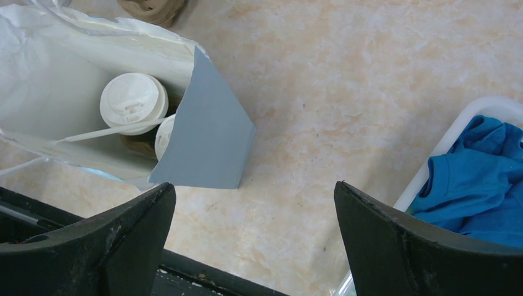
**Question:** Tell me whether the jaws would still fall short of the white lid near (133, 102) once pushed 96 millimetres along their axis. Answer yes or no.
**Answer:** Yes.

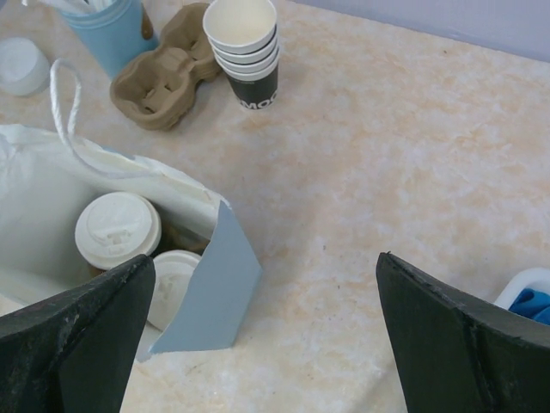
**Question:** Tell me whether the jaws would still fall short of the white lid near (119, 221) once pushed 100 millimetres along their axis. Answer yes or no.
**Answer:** Yes.

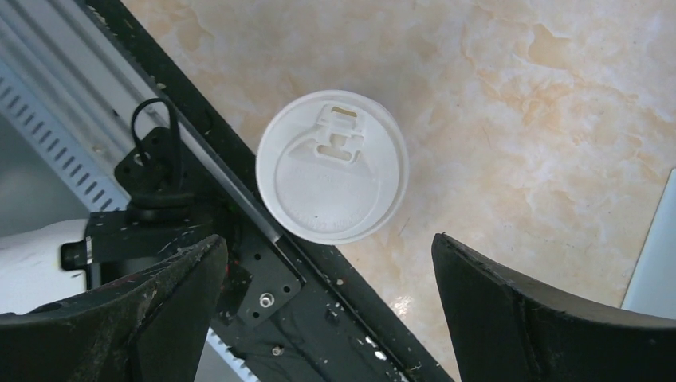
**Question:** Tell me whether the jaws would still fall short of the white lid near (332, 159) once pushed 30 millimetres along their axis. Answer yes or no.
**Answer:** Yes.

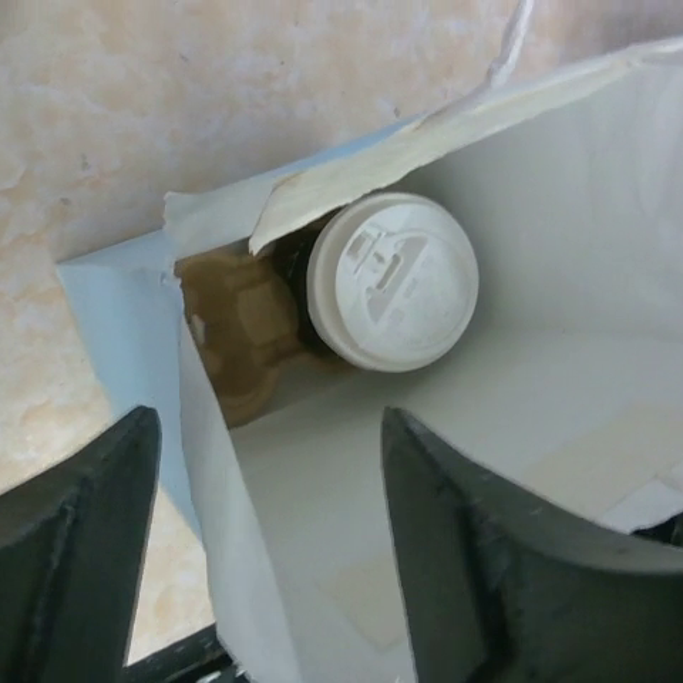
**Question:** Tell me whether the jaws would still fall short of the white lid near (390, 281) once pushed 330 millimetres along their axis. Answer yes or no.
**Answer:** No.

